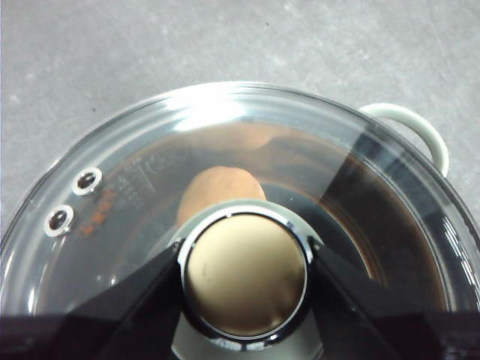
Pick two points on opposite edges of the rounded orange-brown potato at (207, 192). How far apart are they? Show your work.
True span ≈ 4.6 cm
Opposite edges: (181, 201), (255, 178)
Span in pixels = √((255 − 181)² + (201 − 178)²) = 77 px
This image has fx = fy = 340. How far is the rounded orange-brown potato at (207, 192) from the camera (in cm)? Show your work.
Depth = focal length × true span ÷ span in pixels = 340 × 4.6 ÷ 77 = 20.3 cm
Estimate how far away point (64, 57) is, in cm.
39.9
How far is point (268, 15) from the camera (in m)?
0.425
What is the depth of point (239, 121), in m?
0.204
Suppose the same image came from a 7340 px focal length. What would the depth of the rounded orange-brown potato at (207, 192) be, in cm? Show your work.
Depth = focal length × true span ÷ span in pixels = 7340 × 4.6 ÷ 77 = 438.5 cm
